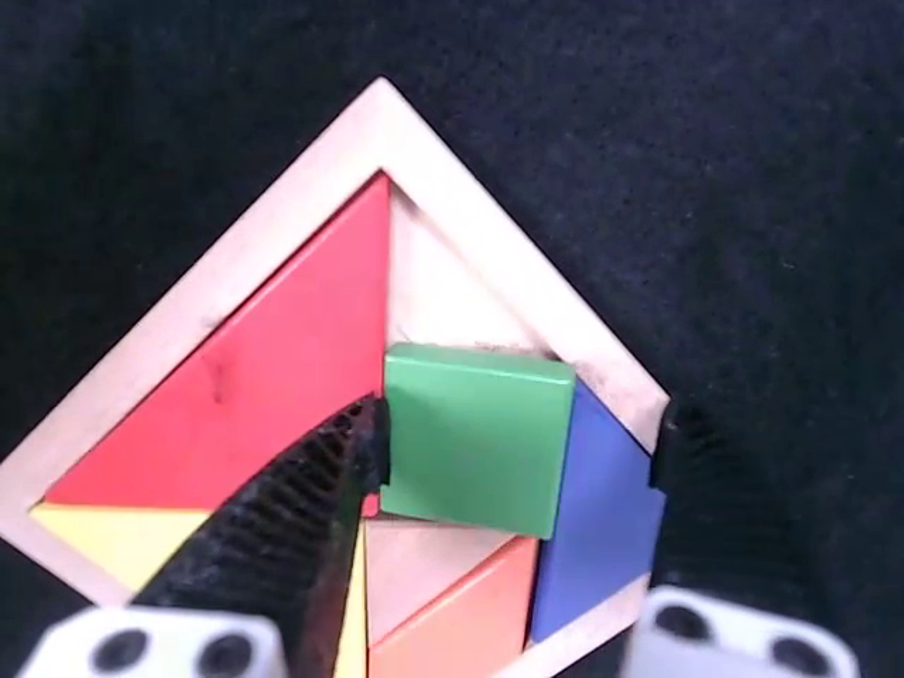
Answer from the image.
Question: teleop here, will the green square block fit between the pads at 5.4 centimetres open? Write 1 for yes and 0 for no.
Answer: 1

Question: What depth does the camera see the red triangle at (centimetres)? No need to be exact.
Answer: About 13 centimetres

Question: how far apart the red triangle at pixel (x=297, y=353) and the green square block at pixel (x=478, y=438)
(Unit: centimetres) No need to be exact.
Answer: About 4 centimetres

